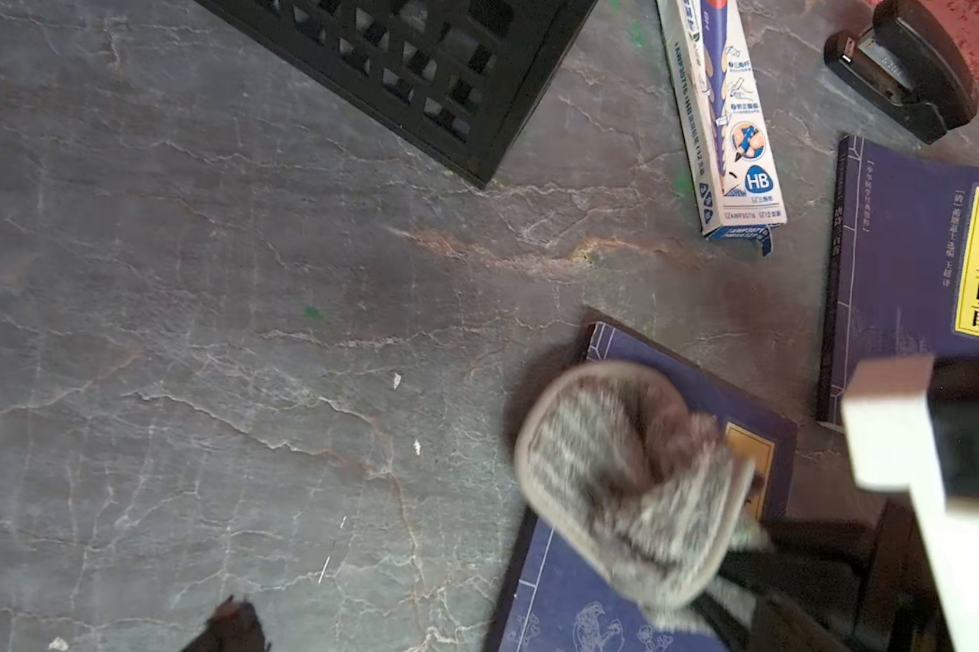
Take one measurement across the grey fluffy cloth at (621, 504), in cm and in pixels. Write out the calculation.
Real span ≈ 7.6 cm
Opposite edges: (581, 555), (695, 413)
Apparent span = √((695 − 581)² + (555 − 413)²) = 182 px
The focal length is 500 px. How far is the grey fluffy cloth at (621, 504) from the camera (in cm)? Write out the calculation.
Distance from the camera = focal length × real span / apparent span = 500 × 7.6 / 182 = 20.9 cm
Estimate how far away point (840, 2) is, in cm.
36.4
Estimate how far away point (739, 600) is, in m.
0.207
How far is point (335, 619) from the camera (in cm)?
19.9
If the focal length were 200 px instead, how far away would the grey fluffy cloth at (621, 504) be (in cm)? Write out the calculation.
Distance from the camera = focal length × real span / apparent span = 200 × 7.6 / 182 = 8.4 cm
